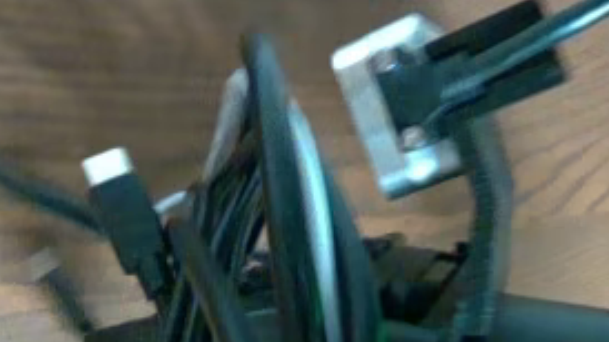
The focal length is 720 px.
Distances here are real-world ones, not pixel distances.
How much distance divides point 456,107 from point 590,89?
1.433ft

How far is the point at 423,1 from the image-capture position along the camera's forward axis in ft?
1.428

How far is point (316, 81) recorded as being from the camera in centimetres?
37.6

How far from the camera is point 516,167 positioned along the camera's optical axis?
0.483m

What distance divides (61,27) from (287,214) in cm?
22.4

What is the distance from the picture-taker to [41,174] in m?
0.281

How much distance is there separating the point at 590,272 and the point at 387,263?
407 millimetres

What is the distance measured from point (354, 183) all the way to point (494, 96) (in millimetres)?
225

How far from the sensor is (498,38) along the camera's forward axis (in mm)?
163

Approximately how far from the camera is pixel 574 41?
54.5cm

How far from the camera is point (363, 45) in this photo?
0.571 feet

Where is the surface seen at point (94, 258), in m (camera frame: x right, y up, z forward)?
(-0.084, -0.036, 0.291)

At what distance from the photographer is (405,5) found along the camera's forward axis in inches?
16.72

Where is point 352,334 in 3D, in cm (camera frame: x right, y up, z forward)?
(0.6, -2.2, 9.4)

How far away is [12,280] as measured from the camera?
270 mm

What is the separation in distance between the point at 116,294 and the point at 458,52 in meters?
0.188

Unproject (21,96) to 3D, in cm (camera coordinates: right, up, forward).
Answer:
(-10.6, 2.7, 28.0)
